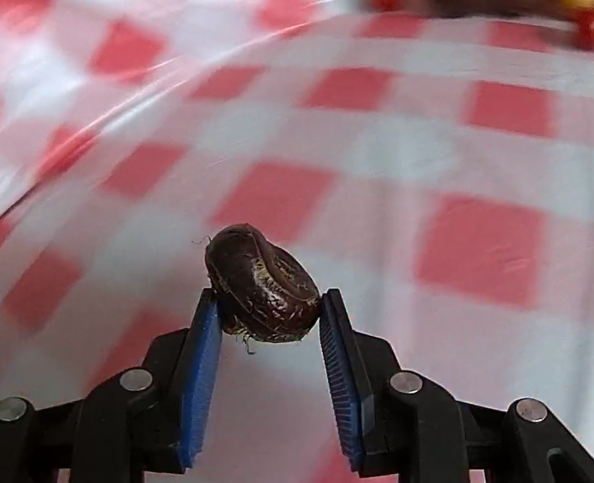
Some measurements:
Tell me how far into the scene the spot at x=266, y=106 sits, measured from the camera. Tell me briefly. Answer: 0.29 m or so.
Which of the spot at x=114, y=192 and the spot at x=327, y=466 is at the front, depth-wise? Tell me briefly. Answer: It's the spot at x=327, y=466.
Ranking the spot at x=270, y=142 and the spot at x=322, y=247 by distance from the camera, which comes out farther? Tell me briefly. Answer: The spot at x=270, y=142 is deeper.
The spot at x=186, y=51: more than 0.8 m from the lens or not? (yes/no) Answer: no
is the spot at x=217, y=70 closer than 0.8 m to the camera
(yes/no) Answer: yes
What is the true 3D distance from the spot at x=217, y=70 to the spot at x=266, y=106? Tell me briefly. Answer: About 0.10 m.
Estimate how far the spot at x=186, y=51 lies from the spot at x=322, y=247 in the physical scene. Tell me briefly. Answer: It comes to 0.25 m.
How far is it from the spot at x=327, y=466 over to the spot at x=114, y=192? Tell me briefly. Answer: About 0.22 m apart.
